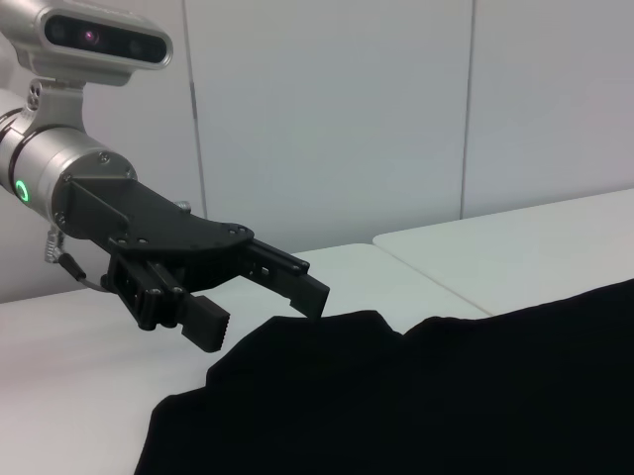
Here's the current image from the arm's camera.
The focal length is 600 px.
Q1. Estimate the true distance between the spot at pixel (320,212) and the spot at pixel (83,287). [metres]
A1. Looks like 0.340 m.

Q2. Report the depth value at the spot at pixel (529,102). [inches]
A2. I'd say 36.5 in.

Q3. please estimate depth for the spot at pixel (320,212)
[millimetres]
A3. It's about 879 mm away.

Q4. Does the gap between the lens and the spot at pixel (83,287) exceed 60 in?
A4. nope

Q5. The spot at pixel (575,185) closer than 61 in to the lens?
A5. yep

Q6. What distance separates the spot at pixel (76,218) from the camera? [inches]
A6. Around 15.3 in.

